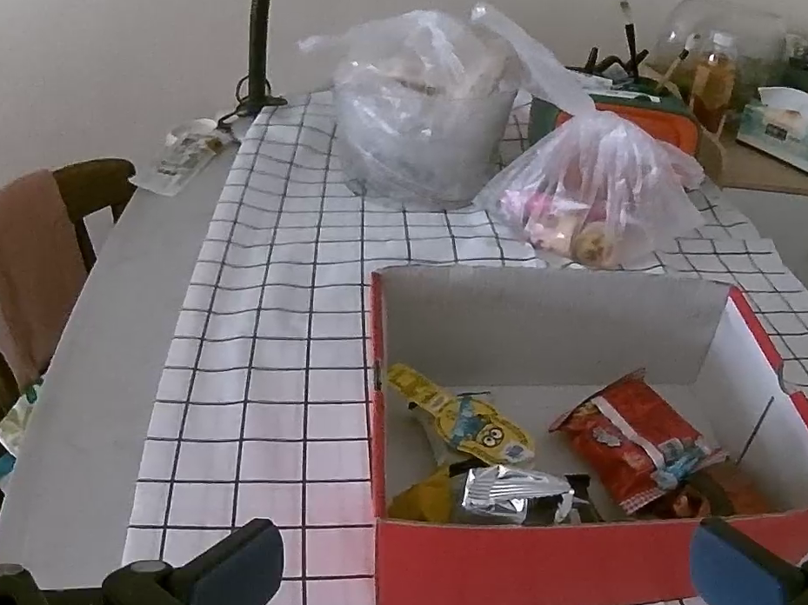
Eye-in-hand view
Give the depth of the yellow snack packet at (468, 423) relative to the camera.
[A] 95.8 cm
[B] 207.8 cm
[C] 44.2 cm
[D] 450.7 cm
[C]
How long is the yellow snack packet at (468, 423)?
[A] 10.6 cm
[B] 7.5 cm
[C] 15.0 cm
[A]
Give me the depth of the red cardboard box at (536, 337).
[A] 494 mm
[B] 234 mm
[A]
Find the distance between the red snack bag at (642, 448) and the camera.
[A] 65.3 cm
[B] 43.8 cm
[B]
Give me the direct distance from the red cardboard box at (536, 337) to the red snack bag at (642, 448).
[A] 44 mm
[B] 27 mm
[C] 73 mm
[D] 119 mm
[D]
